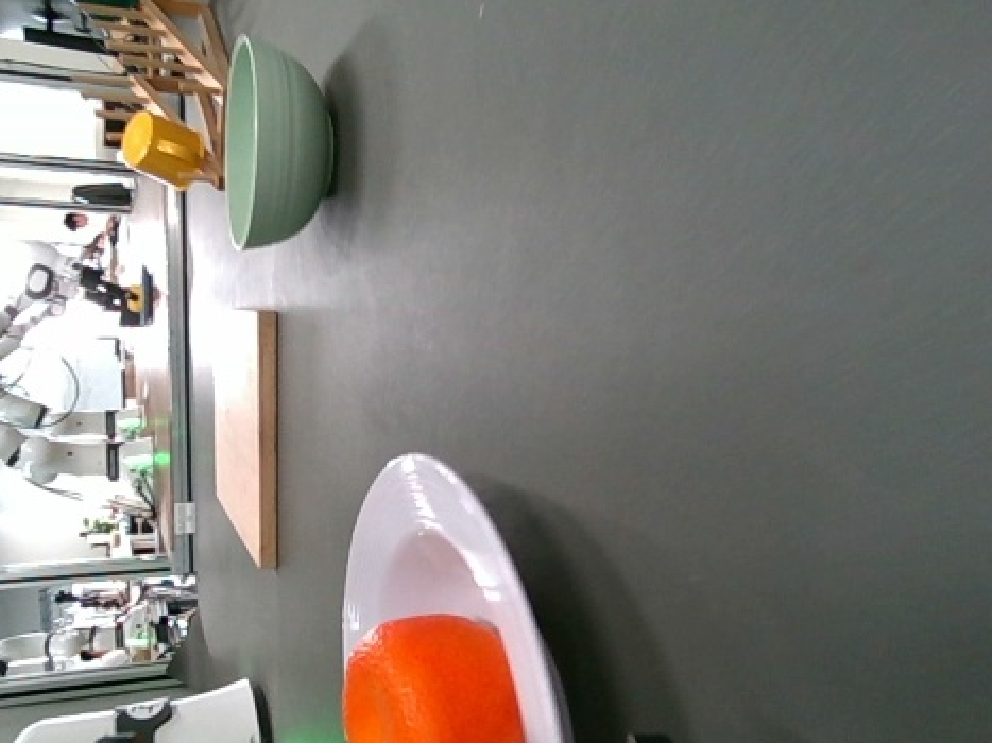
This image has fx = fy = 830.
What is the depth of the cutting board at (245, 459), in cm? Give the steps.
Actual size ≈ 23.6 cm
Opposite edges: (245, 310), (245, 544)
Apparent size = 544 - 310 = 234 px
Depth = focal length * actual size / apparent size = 830 * 23.6 / 234 = 83.7 cm
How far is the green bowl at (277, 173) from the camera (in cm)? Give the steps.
Actual size ≈ 11.5 cm
Opposite edges: (279, 49), (279, 240)
Apparent size = 240 - 49 = 191 px
Depth = focal length * actual size / apparent size = 830 * 11.5 / 191 = 50.0 cm
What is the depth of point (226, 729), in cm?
84.2
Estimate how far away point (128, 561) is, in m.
2.160
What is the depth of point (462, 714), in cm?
27.6
